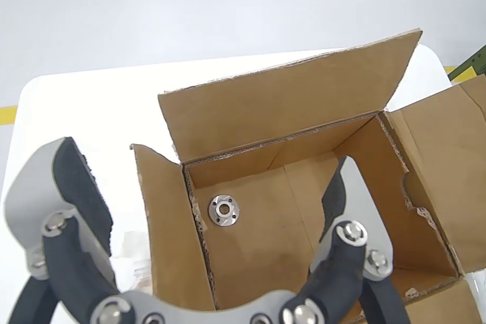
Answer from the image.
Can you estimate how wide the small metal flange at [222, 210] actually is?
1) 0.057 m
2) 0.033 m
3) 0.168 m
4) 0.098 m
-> 1)
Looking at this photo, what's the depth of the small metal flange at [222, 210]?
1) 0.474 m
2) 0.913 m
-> 1)
